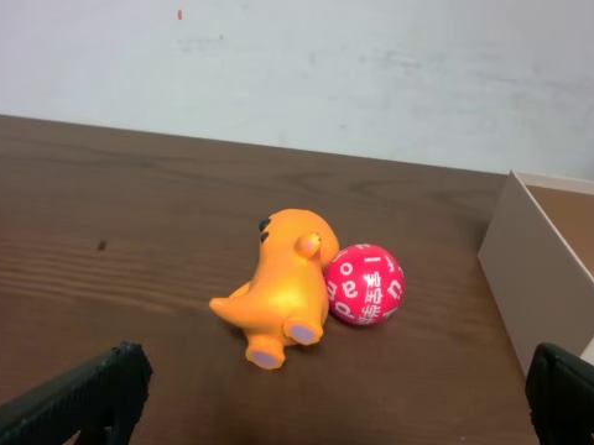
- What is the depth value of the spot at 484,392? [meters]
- Close to 0.275 m.
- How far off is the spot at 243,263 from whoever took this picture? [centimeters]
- Maybe 38.1 cm.
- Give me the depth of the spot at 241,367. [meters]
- It's roughly 0.284 m from the lens.
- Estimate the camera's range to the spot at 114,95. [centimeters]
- The camera is 60.0 cm from the spot at 114,95.
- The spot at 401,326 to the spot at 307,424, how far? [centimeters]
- I get 11.6 cm.
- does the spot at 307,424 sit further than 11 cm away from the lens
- yes
